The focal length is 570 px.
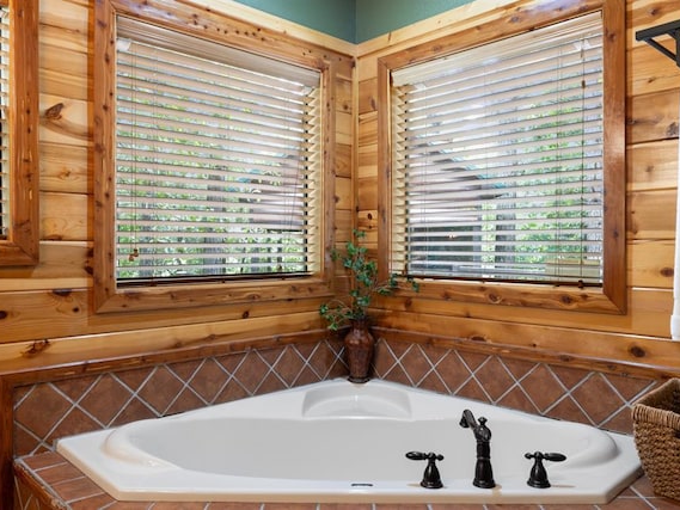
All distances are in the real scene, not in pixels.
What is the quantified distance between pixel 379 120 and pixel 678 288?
1.57 meters

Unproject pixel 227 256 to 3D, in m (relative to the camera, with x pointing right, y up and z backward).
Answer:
(-0.47, 0.00, -2.42)

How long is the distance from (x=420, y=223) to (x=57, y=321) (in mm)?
1532

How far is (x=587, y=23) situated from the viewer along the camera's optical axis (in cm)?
204

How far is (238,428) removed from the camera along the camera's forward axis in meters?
2.21

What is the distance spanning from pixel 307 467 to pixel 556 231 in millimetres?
1331

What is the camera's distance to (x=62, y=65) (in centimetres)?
194

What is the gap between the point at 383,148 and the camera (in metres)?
2.73

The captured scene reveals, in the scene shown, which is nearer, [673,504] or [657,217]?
[673,504]

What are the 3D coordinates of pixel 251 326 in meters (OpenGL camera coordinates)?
(-0.38, -0.31, -2.48)

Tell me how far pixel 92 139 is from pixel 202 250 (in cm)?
59

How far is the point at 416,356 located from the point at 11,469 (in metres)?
1.60

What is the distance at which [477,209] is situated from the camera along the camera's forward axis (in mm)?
2405

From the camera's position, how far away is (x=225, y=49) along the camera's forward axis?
2371mm

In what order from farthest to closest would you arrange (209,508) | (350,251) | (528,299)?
(350,251), (528,299), (209,508)

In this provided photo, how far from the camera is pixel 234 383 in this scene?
7.89 ft

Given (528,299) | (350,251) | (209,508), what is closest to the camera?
(209,508)

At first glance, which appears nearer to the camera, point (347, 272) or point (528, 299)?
point (528, 299)

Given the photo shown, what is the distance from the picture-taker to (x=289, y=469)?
2.25 meters

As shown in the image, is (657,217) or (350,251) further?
(350,251)

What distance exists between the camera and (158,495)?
1499 millimetres

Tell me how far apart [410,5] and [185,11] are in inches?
40.2

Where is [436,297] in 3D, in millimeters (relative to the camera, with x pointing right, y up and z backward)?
(427, -189, -2527)
